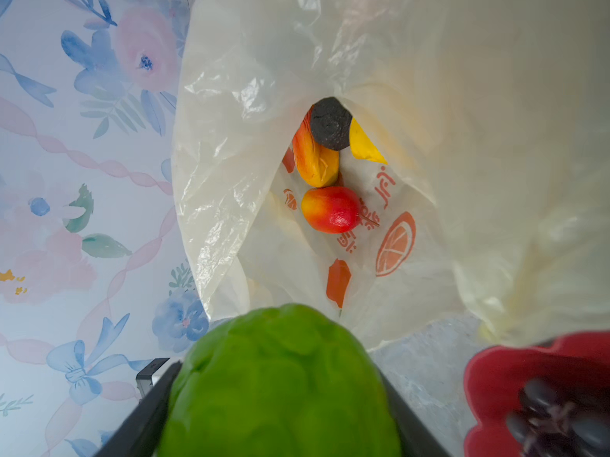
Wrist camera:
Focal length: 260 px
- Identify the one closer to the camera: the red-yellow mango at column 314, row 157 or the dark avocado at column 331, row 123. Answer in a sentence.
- Of the red-yellow mango at column 314, row 157 and the dark avocado at column 331, row 123, the camera is closer to the dark avocado.
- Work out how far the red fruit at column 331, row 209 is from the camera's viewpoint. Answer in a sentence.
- Measured from the camera, the red fruit at column 331, row 209 is 29.1 cm away.
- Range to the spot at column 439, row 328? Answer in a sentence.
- The scene depth at the spot at column 439, row 328 is 27.7 cm.
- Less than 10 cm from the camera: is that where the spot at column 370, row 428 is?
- Yes
